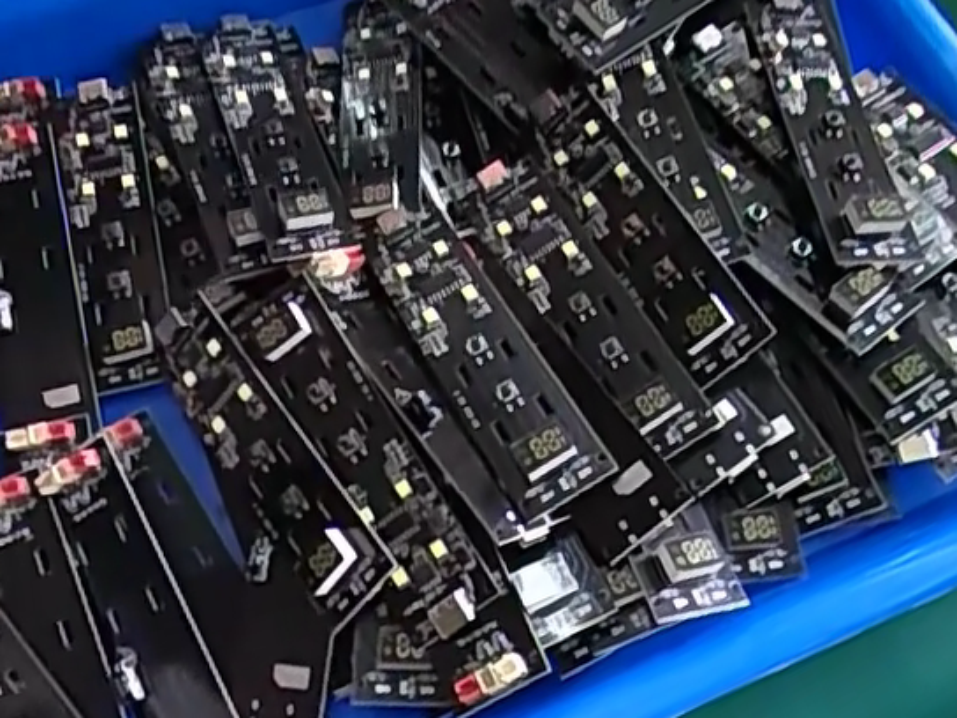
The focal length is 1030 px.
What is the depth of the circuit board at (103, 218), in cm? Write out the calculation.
Opposite edges: (88, 80), (139, 387)
Actual size: about 8.5 cm
Size in pixels = sqrt((139 - 88)^2 + (387 - 80)^2) = 311 px
Depth = focal length * actual size / size in pixels = 1030 * 8.5 / 311 = 28.2 cm
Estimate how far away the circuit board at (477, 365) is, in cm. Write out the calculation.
Opposite edges: (387, 215), (579, 495)
Actual size: about 8.2 cm
Size in pixels = sqrt((579 - 387)^2 + (495 - 215)^2) = 340 px
Depth = focal length * actual size / size in pixels = 1030 * 8.2 / 340 = 24.8 cm
